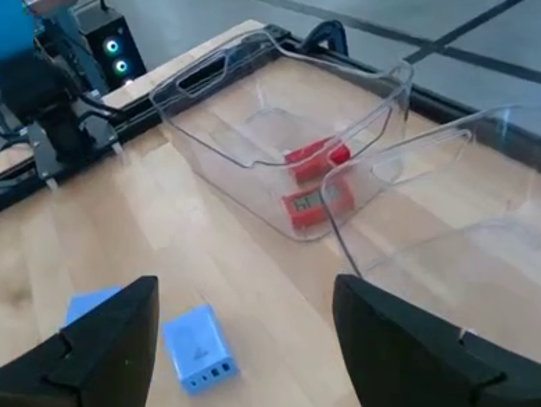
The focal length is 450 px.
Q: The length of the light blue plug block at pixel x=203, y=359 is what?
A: 6.2 centimetres
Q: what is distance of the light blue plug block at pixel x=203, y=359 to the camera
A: 35.3 centimetres
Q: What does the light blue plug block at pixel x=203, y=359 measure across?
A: 4.3 centimetres
